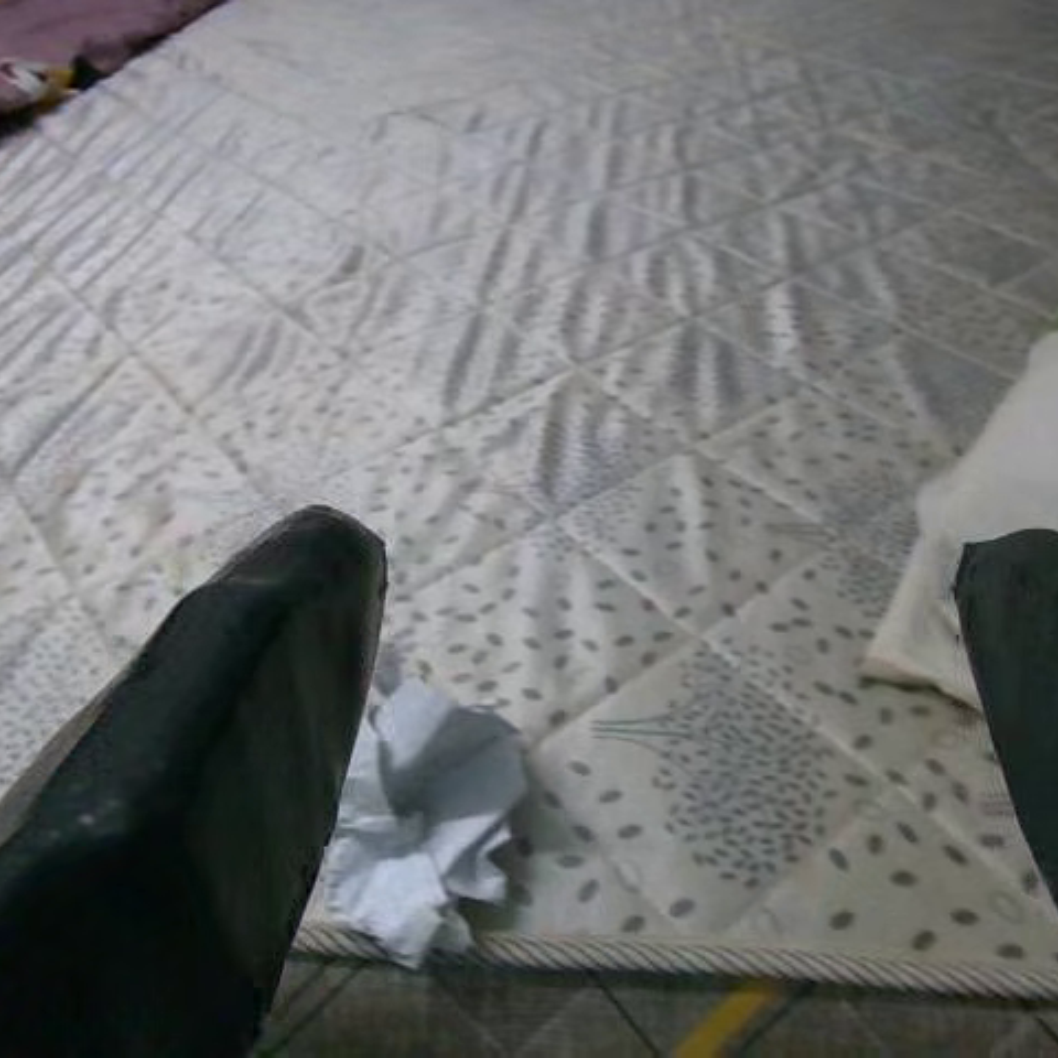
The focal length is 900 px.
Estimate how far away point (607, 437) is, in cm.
48.8
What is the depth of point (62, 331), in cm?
57.8
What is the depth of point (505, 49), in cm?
101.8
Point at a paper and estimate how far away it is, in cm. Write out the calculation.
Position in the image: (424, 816)
Edges: (395, 960), (459, 703)
Size in the image = sqrt((459 - 395)^2 + (960 - 703)^2) = 265 px
Actual size: about 8.0 cm
Distance = focal length * actual size / size in the image = 900 * 8.0 / 265 = 27.2 cm
